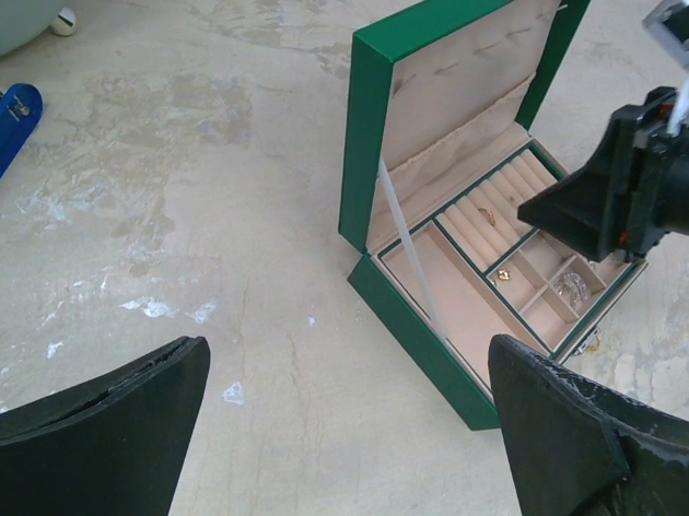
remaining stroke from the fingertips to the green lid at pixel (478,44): 24.1 cm.
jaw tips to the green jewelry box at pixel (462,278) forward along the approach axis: 18.3 cm.
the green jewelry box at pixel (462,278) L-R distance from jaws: Right 8.6 cm.
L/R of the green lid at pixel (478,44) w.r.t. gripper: Right.
